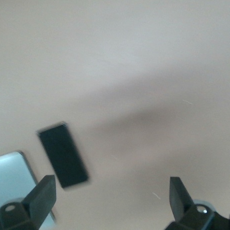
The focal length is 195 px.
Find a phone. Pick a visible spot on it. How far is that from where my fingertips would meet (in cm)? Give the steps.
Where the fingertips would meet: at (114, 181), depth ≈ 16.4 cm
Phone: at (62, 155), depth ≈ 46.4 cm
Forward = object depth − fingertip depth = 46.4 − 16.4 = 30.0 cm
Right of the fingertips ≈ -14.4 cm
Down from the fingertips ≈ 4.7 cm
Straight-line distance = √(forward² + right² + down²) = √(30.0² + (-14.4)² + 4.7²) = 33.6 cm
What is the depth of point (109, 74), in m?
0.43
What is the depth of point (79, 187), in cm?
48.3
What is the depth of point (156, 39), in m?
0.41
